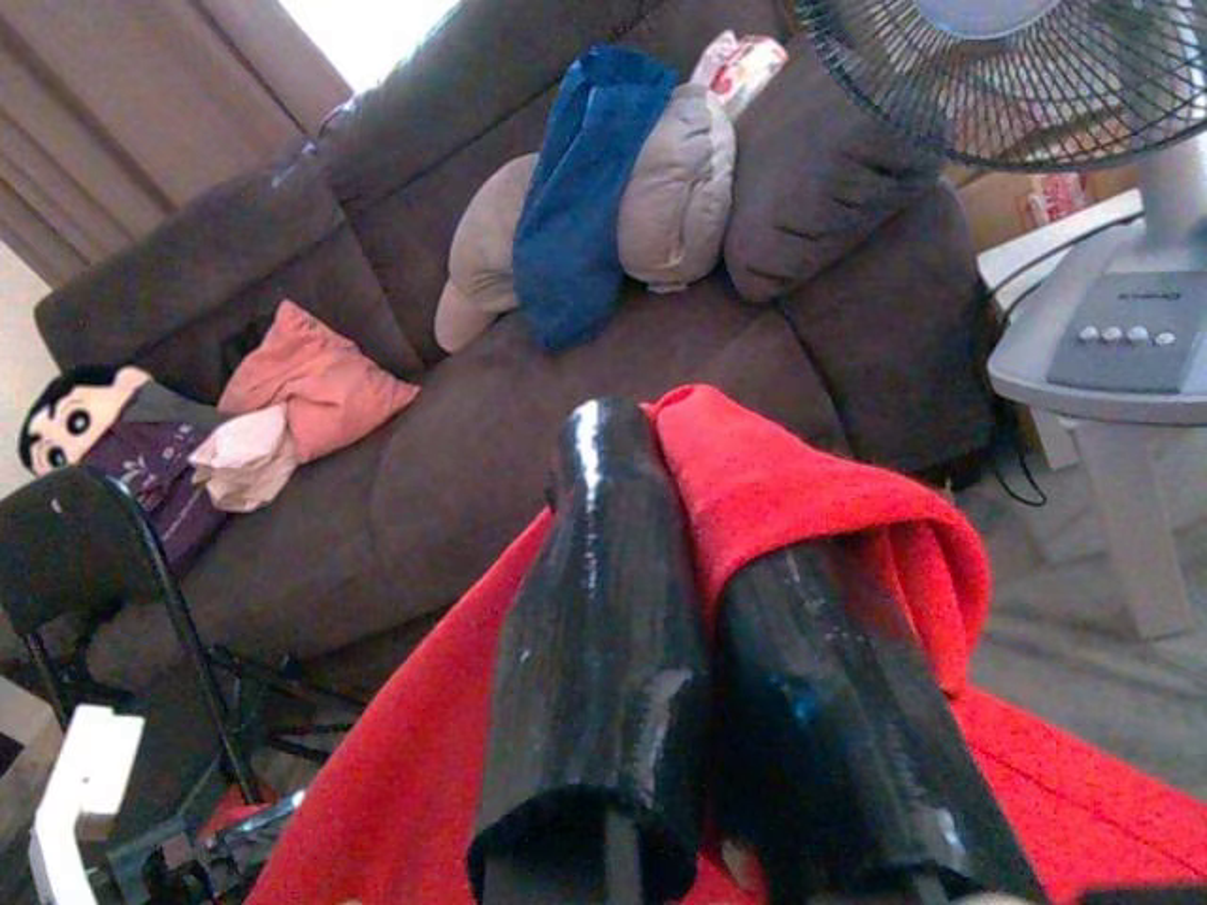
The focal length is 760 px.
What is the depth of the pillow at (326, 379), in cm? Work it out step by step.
Real size ~ 19.9 cm
Edge pixels: (291, 433), (352, 342)
Size in the image = sqrt((352 - 291)**2 + (433 - 342)**2) = 110 px
Distance = focal length * real size / size in the image = 760 * 19.9 / 110 = 137.5 cm
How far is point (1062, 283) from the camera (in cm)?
67.1
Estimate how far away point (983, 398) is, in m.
0.893
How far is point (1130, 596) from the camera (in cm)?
72.1
